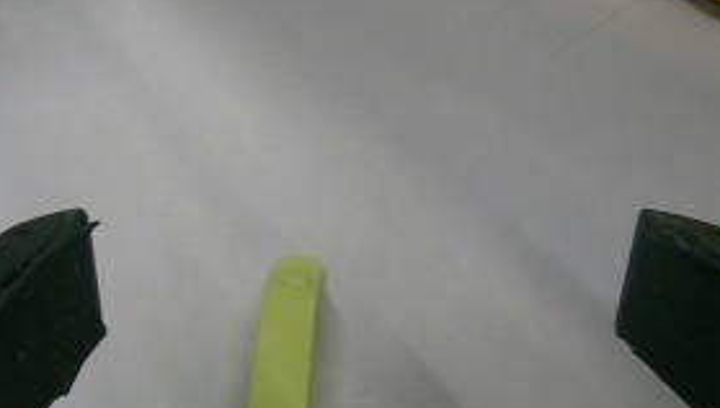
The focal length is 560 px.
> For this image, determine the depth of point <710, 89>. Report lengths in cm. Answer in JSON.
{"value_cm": 19.9}
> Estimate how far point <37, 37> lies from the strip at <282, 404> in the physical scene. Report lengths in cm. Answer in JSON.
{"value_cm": 19.0}
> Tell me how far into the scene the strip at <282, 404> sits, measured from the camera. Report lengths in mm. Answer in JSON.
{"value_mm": 122}
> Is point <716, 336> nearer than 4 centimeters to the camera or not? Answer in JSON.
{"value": false}
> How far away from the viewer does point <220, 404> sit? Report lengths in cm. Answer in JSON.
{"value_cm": 12.9}
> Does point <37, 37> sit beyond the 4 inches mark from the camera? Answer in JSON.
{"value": true}
